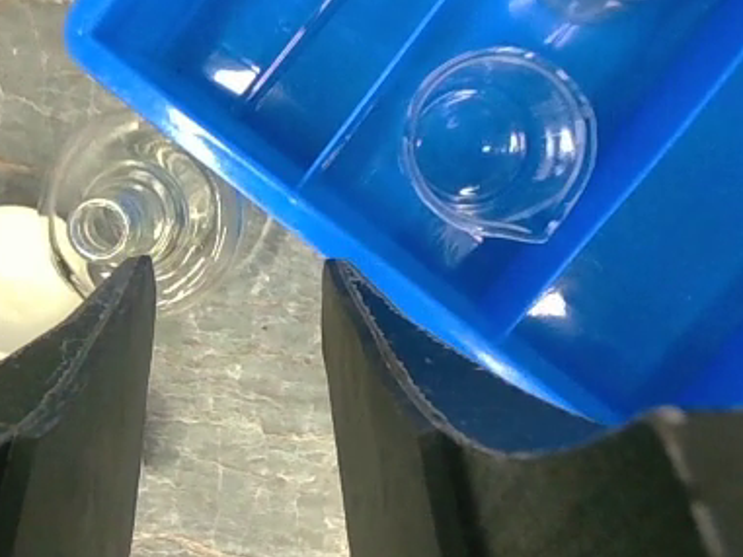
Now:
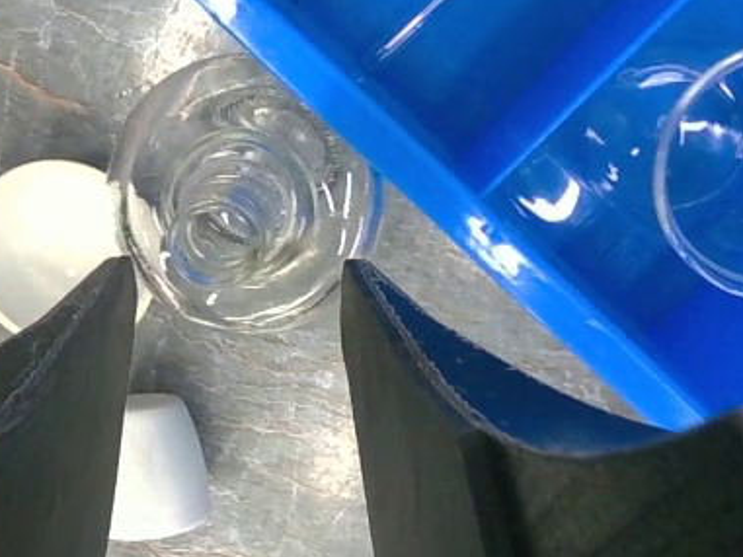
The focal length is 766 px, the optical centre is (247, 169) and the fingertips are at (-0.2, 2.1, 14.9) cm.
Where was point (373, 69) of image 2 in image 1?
[240, 114]
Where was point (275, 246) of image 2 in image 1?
[157, 242]
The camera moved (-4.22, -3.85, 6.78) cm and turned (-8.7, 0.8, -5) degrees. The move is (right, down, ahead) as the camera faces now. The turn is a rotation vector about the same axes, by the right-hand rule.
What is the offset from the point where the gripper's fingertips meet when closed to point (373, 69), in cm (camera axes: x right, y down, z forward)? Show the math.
In image 1: (240, 114)
Lens distortion: small
Without the rotation = (240, 114) rotated by (8.7, -0.8, 5) degrees = (239, -6)
Disparity in x = 239 - 373 = -134 px
Pixels from centre = 239 - 247 = -8 px
Depth = (focal length * move right - pixels from centre * move ahead) / disparity = (766 * (-4.22) - (-8) * 6.78) / (-134) = (-3232.52 - (-54.24)) / (-134) = -3178.28 / (-134) = 23.7 cm
Right of the camera = (x - centre x) * depth / focal length = (373 - 247) * 23.7 / 766 = 3.9 cm
Down from the camera = (y - centre y) * depth / focal length = (69 - 169) * 23.7 / 766 = -3.1 cm
From the fingertips = (right, down, depth) - fingertips = (3.9, -3.1, 23.7) - (-0.2, 2.1, 14.9) = (4.1, -5.2, 8.8) cm
Would closing now pinch that exact spot? no
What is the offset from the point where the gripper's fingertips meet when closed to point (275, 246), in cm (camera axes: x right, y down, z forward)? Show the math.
In image 1: (157, 242)
Lens distortion: small
Without the rotation = (157, 242) rotated by (8.7, -0.8, 5) degrees = (145, 117)
Disparity in x = 145 - 275 = -130 px
Pixels from centre = 145 - 247 = -102 px
Depth = (focal length * move right - pixels from centre * move ahead) / disparity = (766 * (-4.22) - (-102) * 6.78) / (-130) = (-3232.52 - (-691.56)) / (-130) = -2540.96 / (-130) = 19.5 cm
Right of the camera = (x - centre x) * depth / focal length = (275 - 247) * 19.5 / 766 = 0.7 cm
Down from the camera = (y - centre y) * depth / focal length = (246 - 169) * 19.5 / 766 = 2.0 cm
From the fingertips = (right, down, depth) - fingertips = (0.7, 2.0, 19.5) - (-0.2, 2.1, 14.9) = (0.9, -0.1, 4.6) cm
Would closing now pinch that exact spot? no
